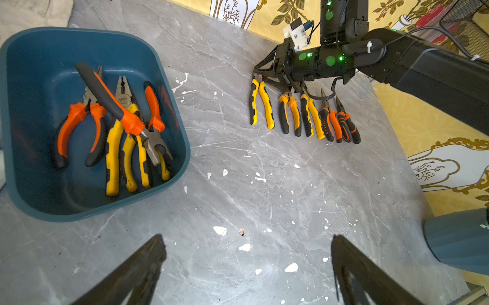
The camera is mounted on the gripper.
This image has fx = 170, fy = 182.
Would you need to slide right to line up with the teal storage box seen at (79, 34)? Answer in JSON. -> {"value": false}
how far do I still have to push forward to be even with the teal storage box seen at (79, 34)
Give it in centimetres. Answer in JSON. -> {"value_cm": 22.1}
